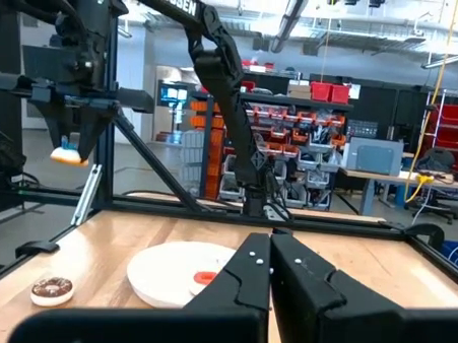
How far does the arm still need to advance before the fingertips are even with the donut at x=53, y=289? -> Approximately 24.6 cm
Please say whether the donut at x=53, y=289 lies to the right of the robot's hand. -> No
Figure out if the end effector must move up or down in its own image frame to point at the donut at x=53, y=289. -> Down
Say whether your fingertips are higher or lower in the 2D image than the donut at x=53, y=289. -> Higher
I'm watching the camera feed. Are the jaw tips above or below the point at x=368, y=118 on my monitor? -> Below
